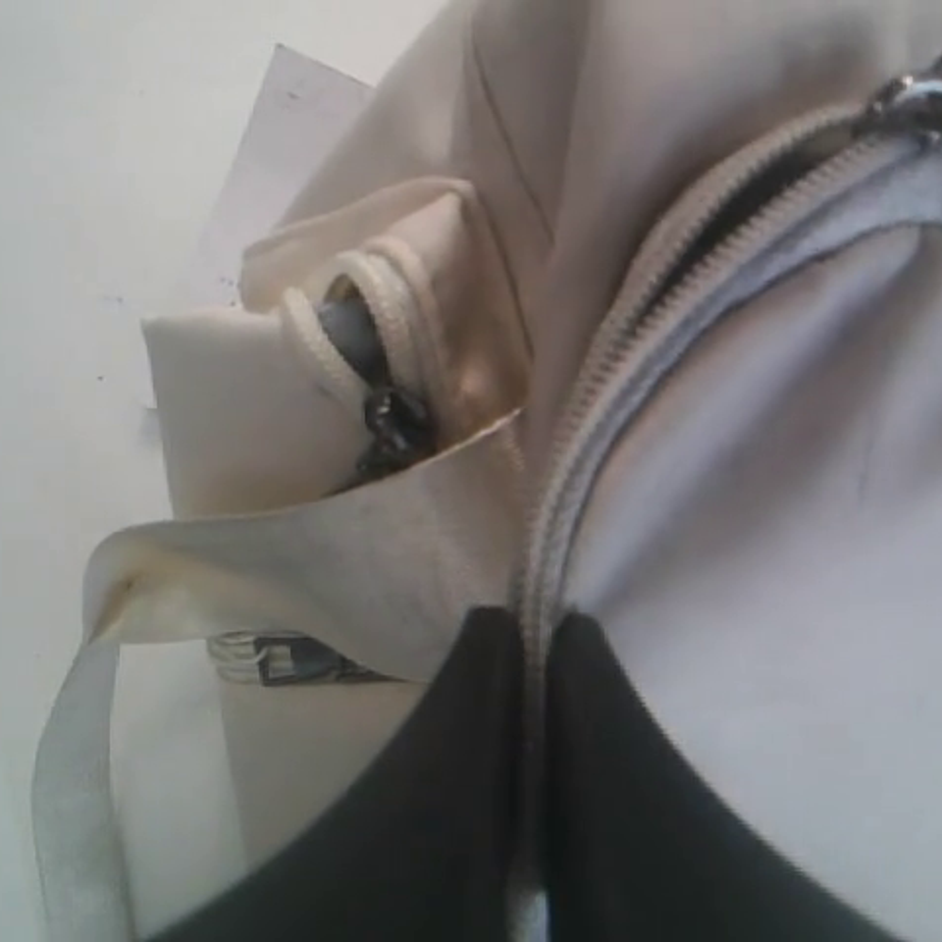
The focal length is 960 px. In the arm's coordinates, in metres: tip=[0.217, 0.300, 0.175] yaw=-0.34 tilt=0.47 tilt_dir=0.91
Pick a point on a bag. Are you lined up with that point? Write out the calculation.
Bag: at (674, 322)
Where the gripper would land: (438, 591)
Offset right in the image ≈ 0.014 m
Offset up in the image ≈ 0.044 m
Image right, in the arm's axes = (cos(yaw), sin(yaw)) = (cos(-0.34), sin(-0.34)) = (0.943, -0.333)
Image up, in the arm's axes = (-sin(yaw), cos(yaw)) = (0.333, 0.943)
Move = offset right × image right + offset up × image up = 0.014 × (0.943, -0.333) + 0.044 × (0.333, 0.943) = (0.028, 0.037) m
New position = tip + move = (0.217, 0.300) + (0.028, 0.037) = (0.245, 0.337) m
Distance to move = √(0.028² + 0.037²) = 0.046 m
Lined up (within 0.02 m)? 0.046 ≥ 0.02, so no
